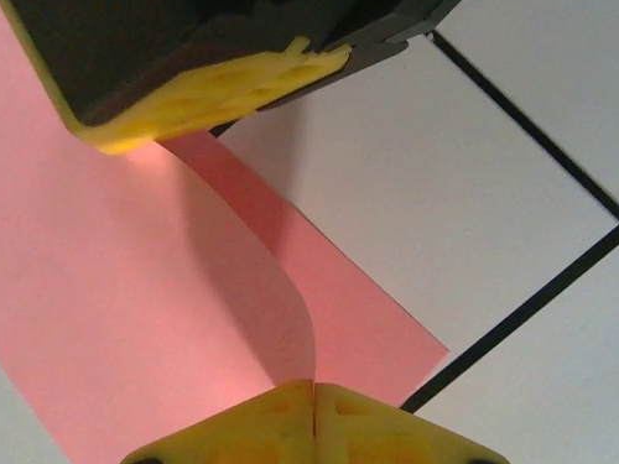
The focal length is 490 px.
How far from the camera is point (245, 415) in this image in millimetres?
77

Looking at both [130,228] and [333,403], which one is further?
[130,228]

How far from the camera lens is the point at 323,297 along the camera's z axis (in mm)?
141

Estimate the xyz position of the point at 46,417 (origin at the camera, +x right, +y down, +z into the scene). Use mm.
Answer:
(-81, 57, 148)

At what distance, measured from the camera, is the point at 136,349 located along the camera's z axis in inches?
5.78

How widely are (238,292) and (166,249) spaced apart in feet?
0.091

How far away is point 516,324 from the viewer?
132 mm

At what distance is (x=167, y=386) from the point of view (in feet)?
0.469

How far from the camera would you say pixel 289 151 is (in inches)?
5.94

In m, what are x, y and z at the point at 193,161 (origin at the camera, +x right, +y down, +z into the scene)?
(-0.037, -0.023, 0.156)

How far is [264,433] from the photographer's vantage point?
0.072 meters

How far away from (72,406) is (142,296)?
0.040m

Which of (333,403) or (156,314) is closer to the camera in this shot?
(333,403)

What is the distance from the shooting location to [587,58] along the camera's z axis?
0.464 ft

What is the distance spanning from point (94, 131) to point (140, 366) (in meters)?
0.087

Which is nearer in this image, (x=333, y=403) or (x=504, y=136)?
(x=333, y=403)

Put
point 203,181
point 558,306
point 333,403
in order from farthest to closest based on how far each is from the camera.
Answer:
point 203,181
point 558,306
point 333,403

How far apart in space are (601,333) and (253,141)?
0.366ft

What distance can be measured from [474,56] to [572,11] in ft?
0.102

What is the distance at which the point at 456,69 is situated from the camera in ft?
0.482

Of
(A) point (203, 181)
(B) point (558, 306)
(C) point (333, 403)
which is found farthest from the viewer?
(A) point (203, 181)

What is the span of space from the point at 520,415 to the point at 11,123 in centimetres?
18.7

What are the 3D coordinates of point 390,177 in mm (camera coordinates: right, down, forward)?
(24, -16, 144)
